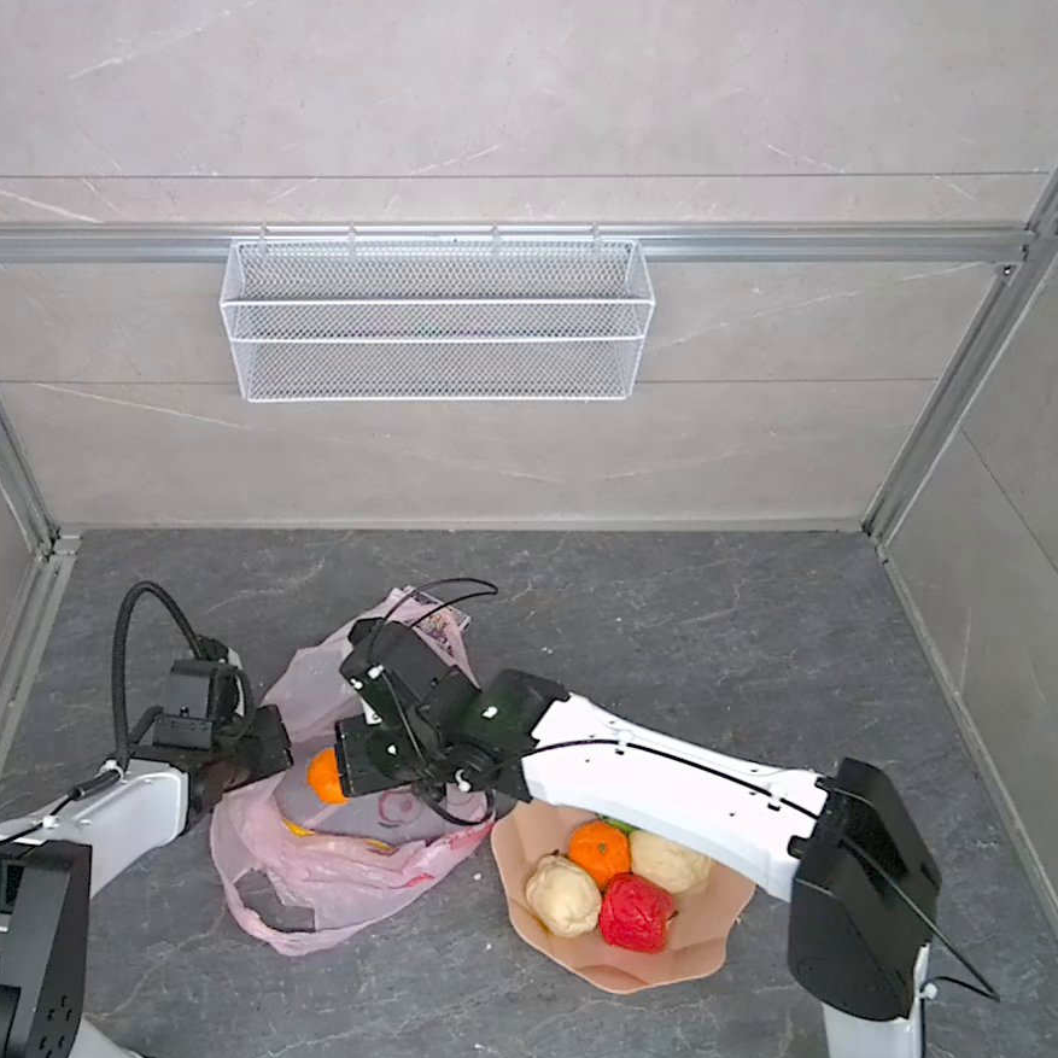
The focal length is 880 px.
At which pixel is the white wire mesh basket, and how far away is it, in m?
(352, 297), 0.938 m
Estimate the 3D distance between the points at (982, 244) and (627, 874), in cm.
76.8
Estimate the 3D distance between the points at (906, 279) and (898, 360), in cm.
11.1
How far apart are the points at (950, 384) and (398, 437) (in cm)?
68.2
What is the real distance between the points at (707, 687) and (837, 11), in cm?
69.2
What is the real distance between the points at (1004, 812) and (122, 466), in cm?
117.2
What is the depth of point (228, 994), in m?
0.837
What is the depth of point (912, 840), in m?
0.501
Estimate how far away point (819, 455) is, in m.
1.182
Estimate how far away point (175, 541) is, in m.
1.220
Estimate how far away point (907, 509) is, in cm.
121.7
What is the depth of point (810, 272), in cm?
98.0
